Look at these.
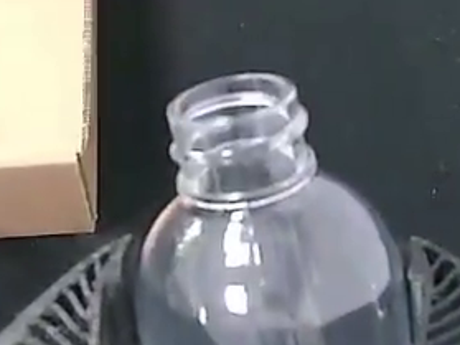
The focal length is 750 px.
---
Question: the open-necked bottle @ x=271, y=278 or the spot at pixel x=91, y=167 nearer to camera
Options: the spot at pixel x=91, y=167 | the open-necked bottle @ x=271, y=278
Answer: the open-necked bottle @ x=271, y=278

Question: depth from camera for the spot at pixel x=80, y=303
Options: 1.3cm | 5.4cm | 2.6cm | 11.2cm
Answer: 11.2cm

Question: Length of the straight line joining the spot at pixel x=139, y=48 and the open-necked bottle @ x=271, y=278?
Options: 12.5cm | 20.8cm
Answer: 20.8cm

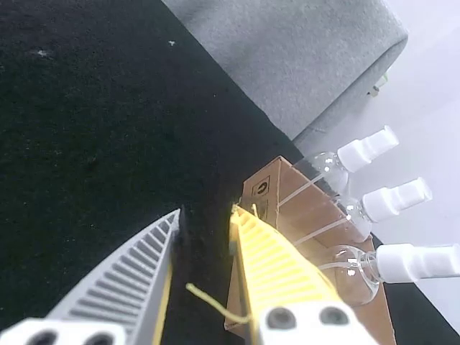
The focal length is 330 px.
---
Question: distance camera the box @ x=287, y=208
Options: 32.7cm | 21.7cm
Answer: 32.7cm

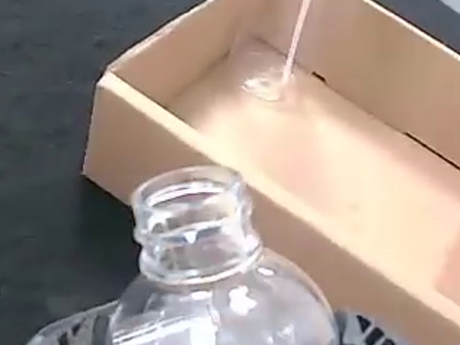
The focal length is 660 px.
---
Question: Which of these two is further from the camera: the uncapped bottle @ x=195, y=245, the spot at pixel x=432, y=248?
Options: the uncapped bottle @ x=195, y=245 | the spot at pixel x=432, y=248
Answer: the spot at pixel x=432, y=248

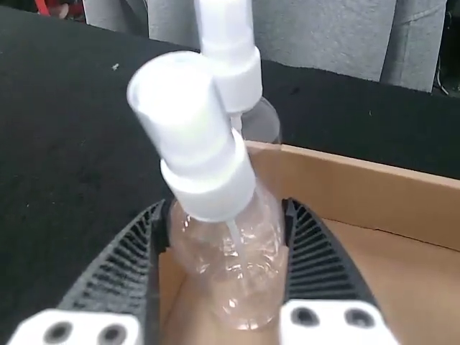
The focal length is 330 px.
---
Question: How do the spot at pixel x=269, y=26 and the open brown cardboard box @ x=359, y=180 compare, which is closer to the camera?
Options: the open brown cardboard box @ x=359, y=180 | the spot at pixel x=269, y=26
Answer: the open brown cardboard box @ x=359, y=180

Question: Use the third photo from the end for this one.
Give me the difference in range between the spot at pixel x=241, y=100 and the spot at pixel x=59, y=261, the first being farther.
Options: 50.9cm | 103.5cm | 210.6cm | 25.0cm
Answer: 25.0cm

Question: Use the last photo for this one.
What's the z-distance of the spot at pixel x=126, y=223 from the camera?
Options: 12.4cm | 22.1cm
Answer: 22.1cm

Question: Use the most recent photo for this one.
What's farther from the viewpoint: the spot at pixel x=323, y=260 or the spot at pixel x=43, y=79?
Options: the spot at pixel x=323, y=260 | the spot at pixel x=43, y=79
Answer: the spot at pixel x=43, y=79

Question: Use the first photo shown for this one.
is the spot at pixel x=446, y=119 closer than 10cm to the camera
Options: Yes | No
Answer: No

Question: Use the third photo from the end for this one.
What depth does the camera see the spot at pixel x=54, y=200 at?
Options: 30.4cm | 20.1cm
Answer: 20.1cm

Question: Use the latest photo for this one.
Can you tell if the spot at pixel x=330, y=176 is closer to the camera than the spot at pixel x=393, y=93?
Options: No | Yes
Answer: Yes

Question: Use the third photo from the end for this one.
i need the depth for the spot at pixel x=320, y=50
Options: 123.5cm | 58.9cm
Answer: 58.9cm

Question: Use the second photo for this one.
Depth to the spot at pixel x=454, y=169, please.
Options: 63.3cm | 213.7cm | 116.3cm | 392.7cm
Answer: 116.3cm

